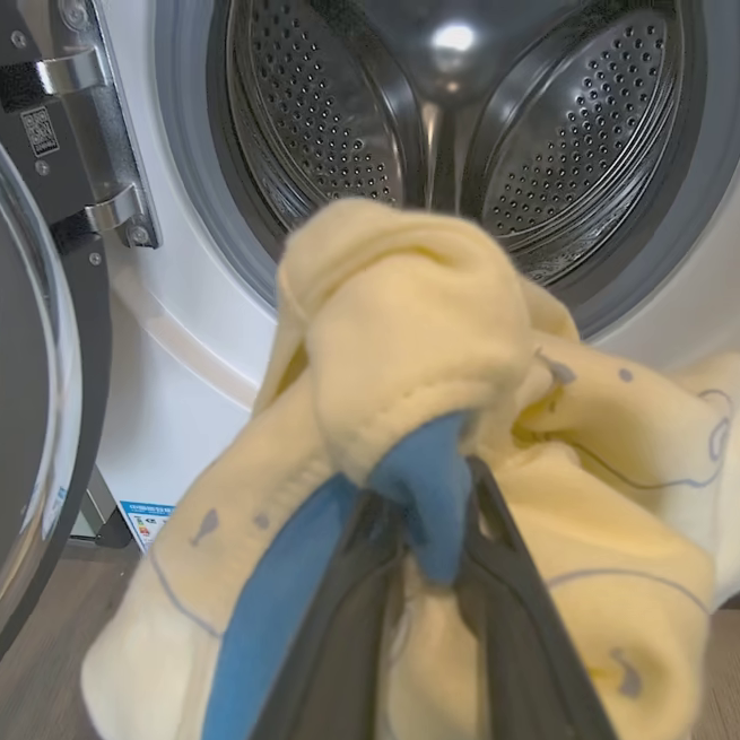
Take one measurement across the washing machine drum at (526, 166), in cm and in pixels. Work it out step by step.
Physical span ≈ 32.5 cm
Edges: (179, 166), (733, 166)
Span in the image = 733 - 179 = 554 px
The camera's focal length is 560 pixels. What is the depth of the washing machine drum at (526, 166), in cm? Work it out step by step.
Distance from the camera = focal length · physical span / span in the image = 560 · 32.5 / 554 = 32.9 cm
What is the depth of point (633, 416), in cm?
11.9
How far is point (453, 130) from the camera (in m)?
0.35
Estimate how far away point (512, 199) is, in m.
0.37
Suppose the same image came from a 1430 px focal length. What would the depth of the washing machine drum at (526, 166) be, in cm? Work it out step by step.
Distance from the camera = focal length · physical span / span in the image = 1430 · 32.5 / 554 = 83.9 cm
